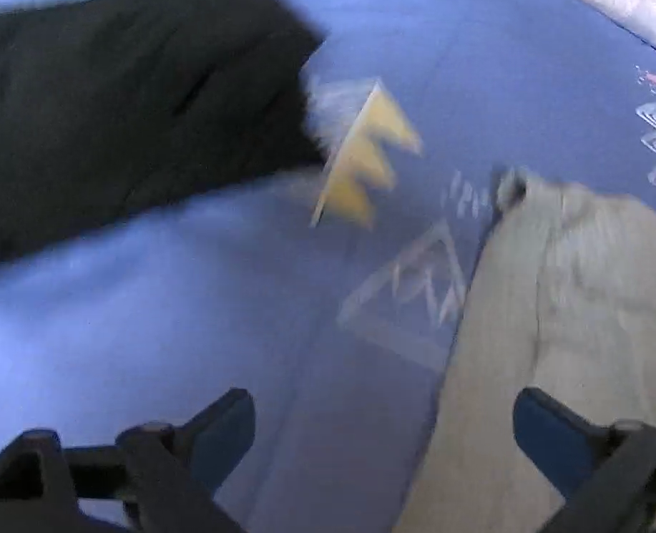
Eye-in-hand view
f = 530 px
Prompt: Which has the larger distance to the camera, pixel (612, 525) or pixel (114, 210)? Answer in a sentence.
Response: Pixel (114, 210) is farther.

Prompt: Which has the larger distance to the camera, pixel (137, 76) or pixel (349, 232)? Answer in a sentence.
Response: Pixel (349, 232) is farther.

Prompt: Which has the larger distance to the camera, pixel (143, 38) or pixel (426, 529)? Answer in a sentence.
Response: Pixel (143, 38) is farther.

Prompt: Depth reading at the black garment near (78, 119) in centimeters? Answer in a sentence.
Response: That's 21.2 cm.

Prompt: Give the 3D distance separating the black garment near (78, 119) and pixel (137, 76). Give it in centimeters. Answer in a sentence.
Response: I get 3.6 cm.

Prompt: So how far is pixel (426, 529) from pixel (136, 289) in centimeters? Answer in a sentence.
Response: That's roughly 16.9 cm.

Prompt: what depth is pixel (136, 289) at
Give it in centimeters. Tell me briefly.
Response: Somewhere near 23.4 cm.

Prompt: How far is pixel (143, 38) to pixel (114, 210) in centimeters? Tell me briefly.
Response: About 9.1 cm.

